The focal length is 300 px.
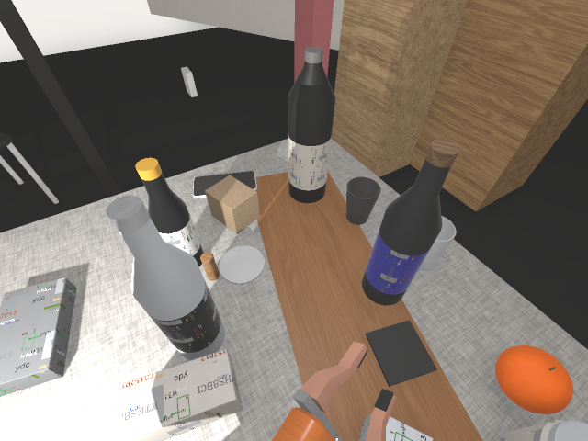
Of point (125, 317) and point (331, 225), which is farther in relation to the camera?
point (331, 225)

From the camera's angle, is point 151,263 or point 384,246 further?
point 384,246

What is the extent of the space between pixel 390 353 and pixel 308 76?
46.9 cm

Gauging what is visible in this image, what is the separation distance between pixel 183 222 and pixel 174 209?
0.103 feet

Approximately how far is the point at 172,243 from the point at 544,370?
0.560 metres

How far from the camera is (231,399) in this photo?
368mm

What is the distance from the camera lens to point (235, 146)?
230.1 cm

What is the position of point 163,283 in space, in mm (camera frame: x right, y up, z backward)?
(-137, -66, -313)

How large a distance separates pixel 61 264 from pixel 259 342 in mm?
423

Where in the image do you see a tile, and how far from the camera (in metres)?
(400, 353), 0.465 metres

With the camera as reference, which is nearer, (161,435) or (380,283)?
(161,435)

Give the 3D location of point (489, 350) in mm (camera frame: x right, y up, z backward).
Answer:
(310, -207, -474)

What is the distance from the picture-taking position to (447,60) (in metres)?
1.634

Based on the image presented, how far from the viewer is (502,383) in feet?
1.351

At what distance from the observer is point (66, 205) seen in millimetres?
1867

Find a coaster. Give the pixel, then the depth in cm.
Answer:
[242,265], 57.4 cm

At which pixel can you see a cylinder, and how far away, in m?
(209, 265), 0.518 m

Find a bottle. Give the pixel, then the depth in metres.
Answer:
(168, 210), 0.458 metres

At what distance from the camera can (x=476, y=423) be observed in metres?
0.409

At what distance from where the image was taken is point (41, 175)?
81.19 inches

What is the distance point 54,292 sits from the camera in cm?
49.6
